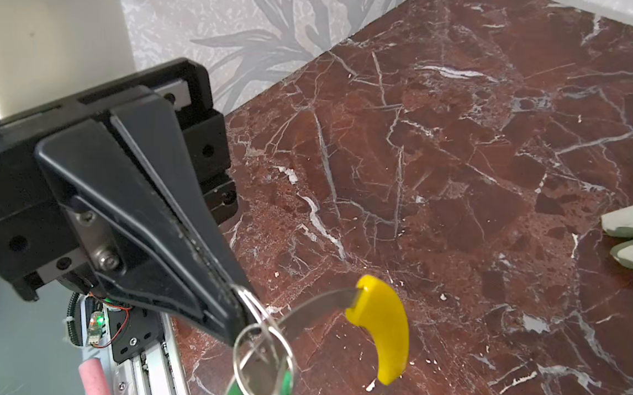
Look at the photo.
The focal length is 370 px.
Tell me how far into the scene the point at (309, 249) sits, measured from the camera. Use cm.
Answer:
47
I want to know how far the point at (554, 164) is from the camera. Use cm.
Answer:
47
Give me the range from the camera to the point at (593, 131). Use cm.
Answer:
48
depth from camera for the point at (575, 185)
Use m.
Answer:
0.45
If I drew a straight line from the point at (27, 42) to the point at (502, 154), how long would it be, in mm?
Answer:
492
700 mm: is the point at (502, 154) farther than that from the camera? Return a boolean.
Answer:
False
